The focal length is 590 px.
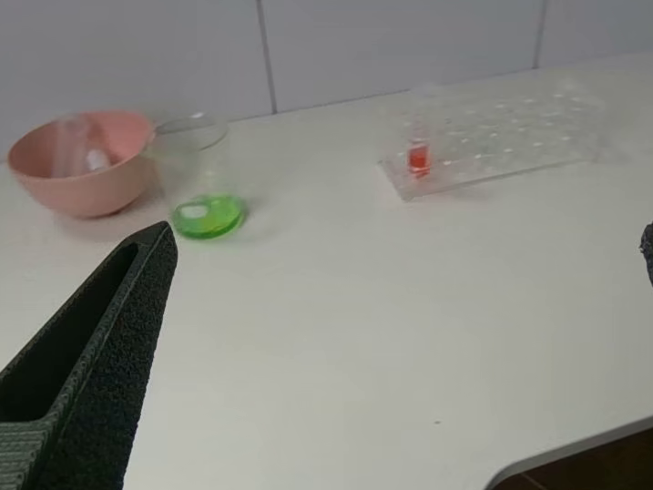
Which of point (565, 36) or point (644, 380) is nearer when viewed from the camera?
point (644, 380)

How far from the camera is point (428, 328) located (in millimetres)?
492

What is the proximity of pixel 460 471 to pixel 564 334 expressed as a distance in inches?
6.16

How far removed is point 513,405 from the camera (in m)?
0.43

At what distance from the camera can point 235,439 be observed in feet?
1.40

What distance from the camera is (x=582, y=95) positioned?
0.77 metres

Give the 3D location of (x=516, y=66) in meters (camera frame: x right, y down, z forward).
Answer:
(0.284, -0.265, 0.861)

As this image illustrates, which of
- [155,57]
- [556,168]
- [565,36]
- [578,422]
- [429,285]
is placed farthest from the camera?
[565,36]

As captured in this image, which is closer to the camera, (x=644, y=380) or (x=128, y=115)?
(x=644, y=380)

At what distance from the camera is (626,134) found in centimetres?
70.2

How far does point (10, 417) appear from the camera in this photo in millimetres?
78

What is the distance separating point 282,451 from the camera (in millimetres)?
416

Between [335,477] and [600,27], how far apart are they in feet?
2.55

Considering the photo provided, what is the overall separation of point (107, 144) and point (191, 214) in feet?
0.54

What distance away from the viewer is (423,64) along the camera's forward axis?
0.82 metres

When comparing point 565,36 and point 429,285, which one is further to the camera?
point 565,36

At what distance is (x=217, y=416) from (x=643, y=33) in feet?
2.80

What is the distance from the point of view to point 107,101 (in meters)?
0.75

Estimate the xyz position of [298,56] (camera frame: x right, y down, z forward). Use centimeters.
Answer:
(-3.5, -24.5, 77.2)

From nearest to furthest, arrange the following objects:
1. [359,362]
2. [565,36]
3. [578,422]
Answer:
[578,422], [359,362], [565,36]

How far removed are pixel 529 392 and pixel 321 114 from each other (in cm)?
48.4

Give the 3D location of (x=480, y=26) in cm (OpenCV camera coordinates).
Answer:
(21.5, -30.2, 80.7)

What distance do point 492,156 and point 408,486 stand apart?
0.41 meters
